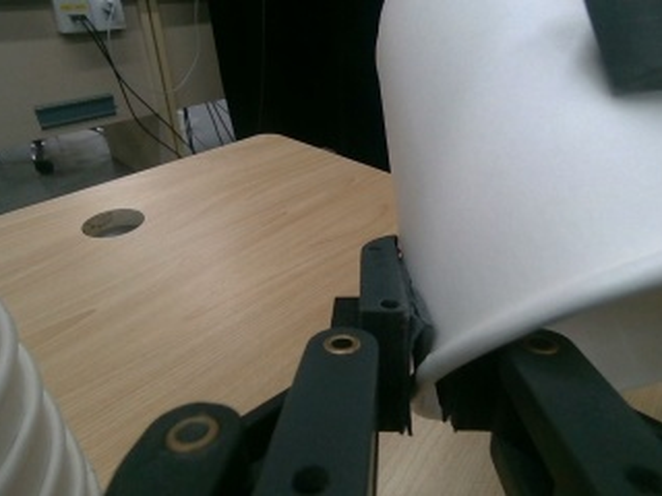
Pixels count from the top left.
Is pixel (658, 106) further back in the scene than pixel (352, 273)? No
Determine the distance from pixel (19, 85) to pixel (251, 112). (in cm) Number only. 61.7
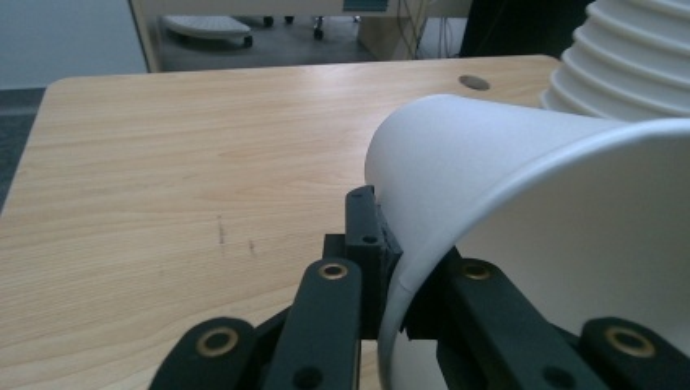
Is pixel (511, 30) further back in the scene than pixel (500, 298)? Yes
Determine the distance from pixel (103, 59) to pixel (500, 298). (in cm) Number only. 164.7
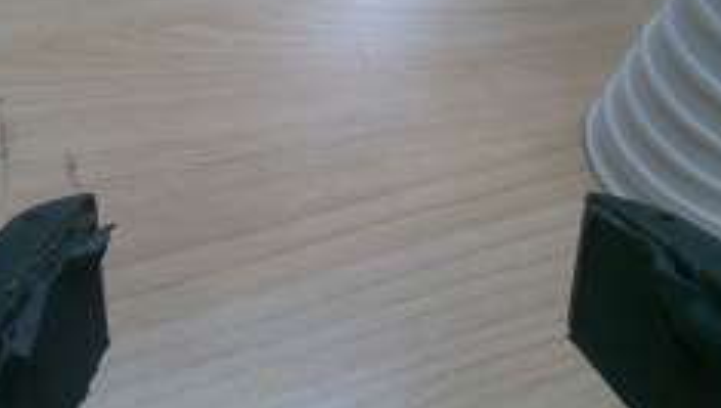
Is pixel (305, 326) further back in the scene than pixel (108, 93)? No
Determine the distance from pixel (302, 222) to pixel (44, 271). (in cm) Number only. 14.3
